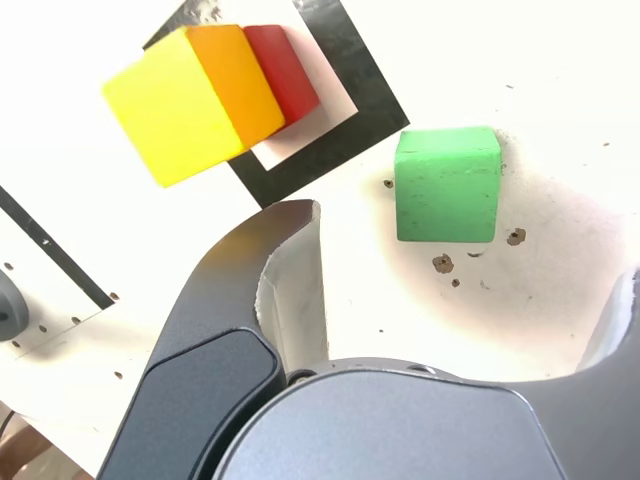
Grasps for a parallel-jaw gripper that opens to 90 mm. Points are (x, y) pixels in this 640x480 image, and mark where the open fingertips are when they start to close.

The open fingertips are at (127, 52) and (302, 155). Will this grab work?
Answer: Yes

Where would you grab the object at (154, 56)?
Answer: [[174, 22], [254, 167]]

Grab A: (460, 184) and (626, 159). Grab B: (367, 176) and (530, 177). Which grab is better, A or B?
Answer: B

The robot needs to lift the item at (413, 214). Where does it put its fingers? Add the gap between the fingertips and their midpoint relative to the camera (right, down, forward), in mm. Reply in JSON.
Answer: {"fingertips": [[378, 176], [518, 172]], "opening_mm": 63, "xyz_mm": [60, -31, 184]}

